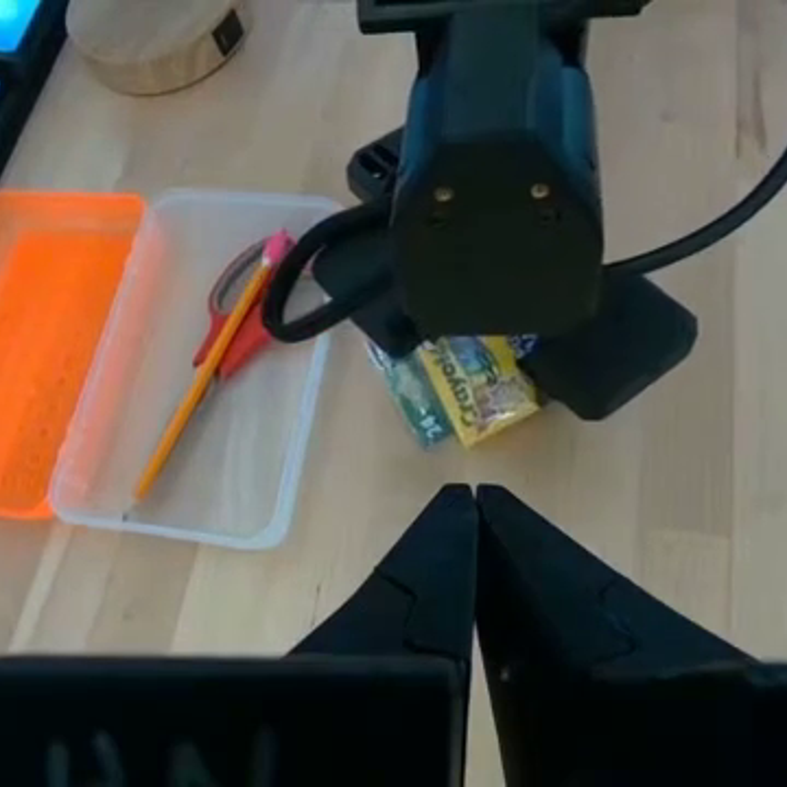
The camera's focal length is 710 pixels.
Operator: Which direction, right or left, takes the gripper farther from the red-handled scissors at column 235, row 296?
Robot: Right.
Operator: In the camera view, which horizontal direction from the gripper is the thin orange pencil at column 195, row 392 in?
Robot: Left.
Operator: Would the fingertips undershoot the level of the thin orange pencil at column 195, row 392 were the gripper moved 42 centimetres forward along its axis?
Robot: Nope.
